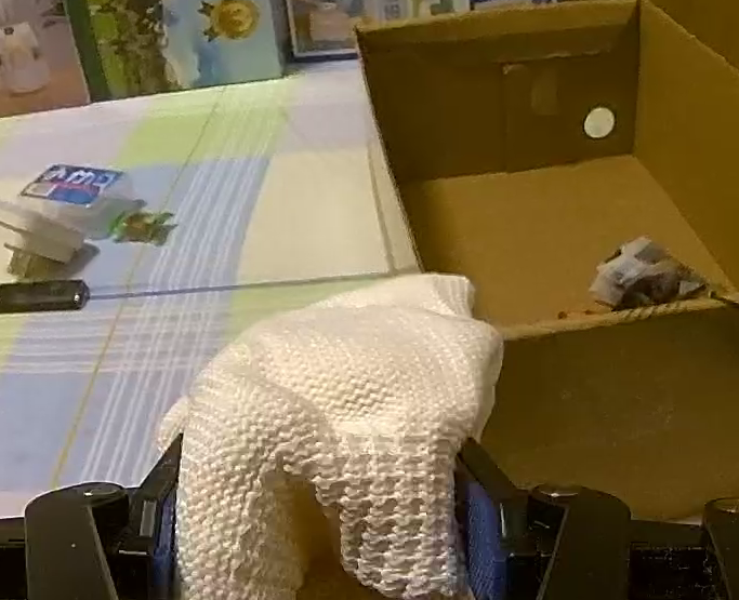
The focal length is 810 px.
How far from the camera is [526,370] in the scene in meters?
0.272

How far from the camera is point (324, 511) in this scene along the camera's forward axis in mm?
112

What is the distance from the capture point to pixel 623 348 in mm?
271

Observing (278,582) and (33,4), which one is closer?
(278,582)

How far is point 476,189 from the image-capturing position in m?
0.582

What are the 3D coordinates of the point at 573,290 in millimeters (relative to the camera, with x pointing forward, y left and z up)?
(485, -125, 5)

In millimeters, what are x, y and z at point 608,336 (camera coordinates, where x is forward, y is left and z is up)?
(267, -81, -13)

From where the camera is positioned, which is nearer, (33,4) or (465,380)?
(465,380)

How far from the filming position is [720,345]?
276mm

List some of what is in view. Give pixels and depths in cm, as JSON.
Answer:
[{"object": "open cardboard box", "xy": [707, 368], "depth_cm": 28.2}, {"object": "white knitted cloth", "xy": [339, 411], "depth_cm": 11.4}]

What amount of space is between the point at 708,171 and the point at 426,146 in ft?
0.665

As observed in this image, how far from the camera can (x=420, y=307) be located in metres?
0.155

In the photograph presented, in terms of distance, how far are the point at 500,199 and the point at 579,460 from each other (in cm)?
29.7

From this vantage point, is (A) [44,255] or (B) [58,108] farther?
(B) [58,108]

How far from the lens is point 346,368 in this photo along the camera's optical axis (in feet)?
0.394

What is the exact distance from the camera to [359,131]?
26.56 inches

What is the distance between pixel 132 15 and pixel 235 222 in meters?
0.290

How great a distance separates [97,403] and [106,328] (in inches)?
2.77
